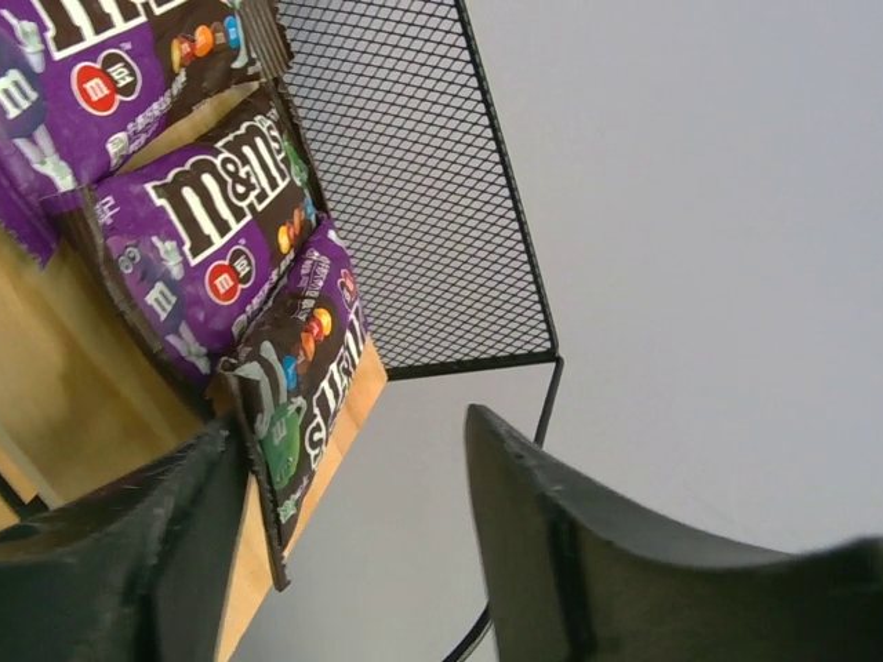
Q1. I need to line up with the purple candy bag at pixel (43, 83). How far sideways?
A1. Left by 6.6 cm.

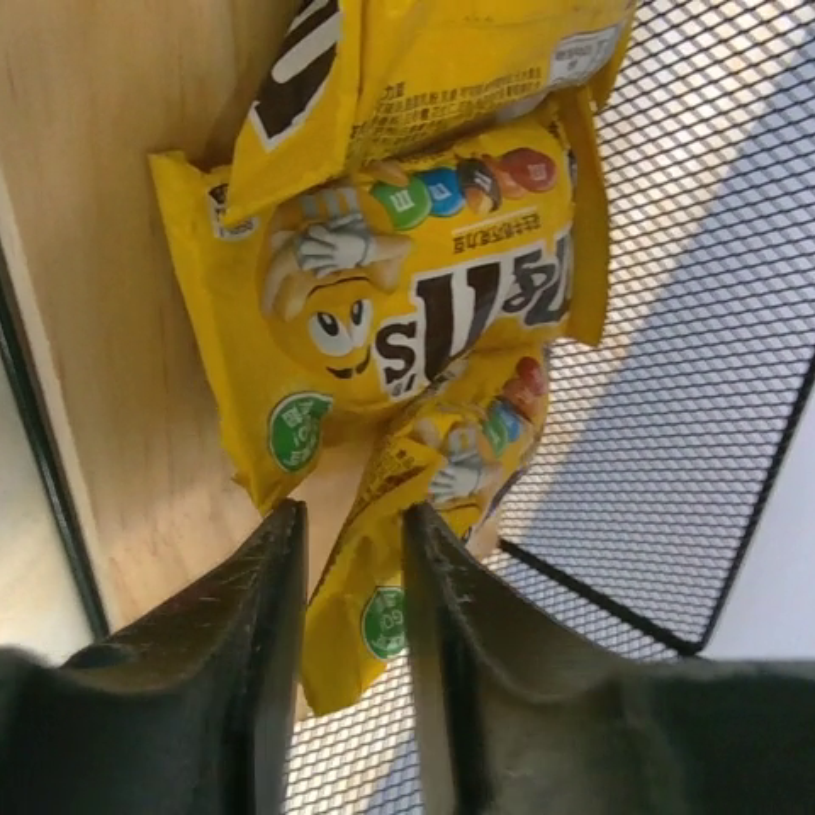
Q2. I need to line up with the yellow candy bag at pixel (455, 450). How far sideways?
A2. Right by 2.2 cm.

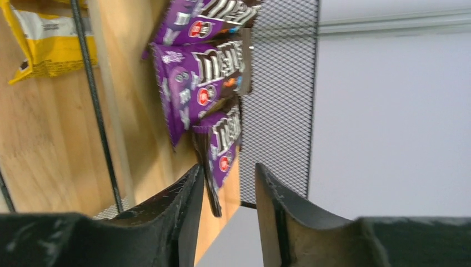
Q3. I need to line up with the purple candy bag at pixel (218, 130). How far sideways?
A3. Left by 0.8 cm.

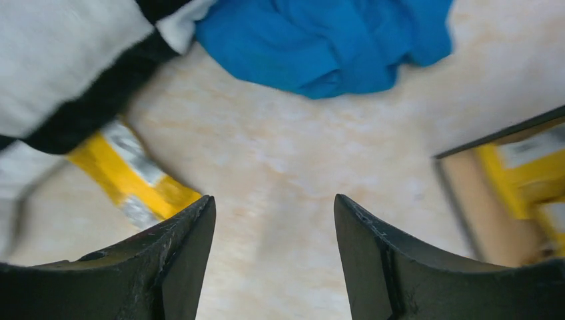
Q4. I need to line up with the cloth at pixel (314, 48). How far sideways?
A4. Right by 3.1 cm.

